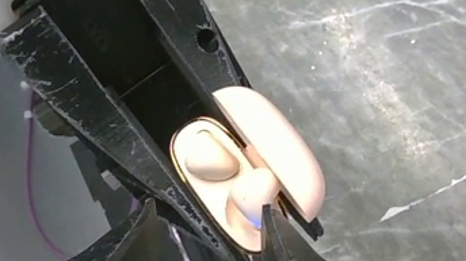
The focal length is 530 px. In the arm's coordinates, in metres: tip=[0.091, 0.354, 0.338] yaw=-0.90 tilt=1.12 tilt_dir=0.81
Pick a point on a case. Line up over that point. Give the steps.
Case: pixel (286, 158)
Where the gripper would land: (235, 229)
Error right in the picture ≈ 0.019 m
Error up in the picture ≈ 0.021 m
Picture right, in the arm's axes = (cos(yaw), sin(yaw)) = (cos(-0.90), sin(-0.90)) = (0.622, -0.783)
Picture up, in the arm's axes = (-sin(yaw), cos(yaw)) = (0.783, 0.622)
Move = error right × picture right + error up × picture up = 0.019 × (0.622, -0.783) + 0.021 × (0.783, 0.622) = (0.028, -0.002) m
Goal = tip + move = (0.091, 0.354) + (0.028, -0.002) = (0.119, 0.352) m
Distance to move = √(0.028² + (-0.002)²) = 0.028 m
Lined up to begin with (within 0.02 m)? 0.028 ≥ 0.02, so no
